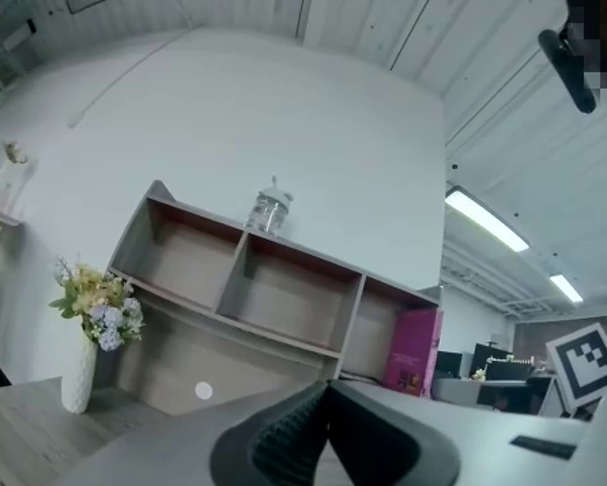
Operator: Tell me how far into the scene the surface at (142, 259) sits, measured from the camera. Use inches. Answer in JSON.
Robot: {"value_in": 21.3}
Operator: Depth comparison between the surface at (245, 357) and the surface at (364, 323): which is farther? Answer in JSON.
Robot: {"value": "surface at (364, 323)"}
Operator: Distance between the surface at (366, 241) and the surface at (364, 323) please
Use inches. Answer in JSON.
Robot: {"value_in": 10.8}
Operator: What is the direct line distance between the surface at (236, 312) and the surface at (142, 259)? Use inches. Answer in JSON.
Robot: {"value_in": 13.1}
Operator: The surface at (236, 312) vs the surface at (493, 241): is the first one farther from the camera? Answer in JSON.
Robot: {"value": false}
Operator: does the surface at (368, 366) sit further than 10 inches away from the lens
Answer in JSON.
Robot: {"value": true}
